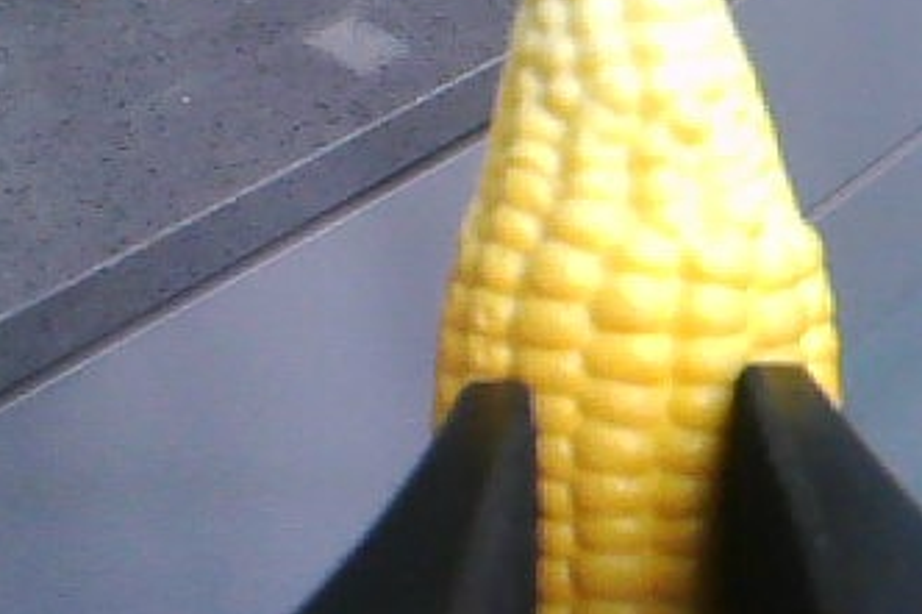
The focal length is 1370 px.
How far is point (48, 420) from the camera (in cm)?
61.8
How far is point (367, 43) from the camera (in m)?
0.704
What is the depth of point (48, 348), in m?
0.591
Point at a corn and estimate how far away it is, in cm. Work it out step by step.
Location: (642, 259)
Edges: (440, 350), (837, 350)
Size in the image = 837 - 440 = 397 px
Physical size ~ 3.5 cm
Depth = focal length * physical size / size in the image = 1370 * 3.5 / 397 = 12.1 cm
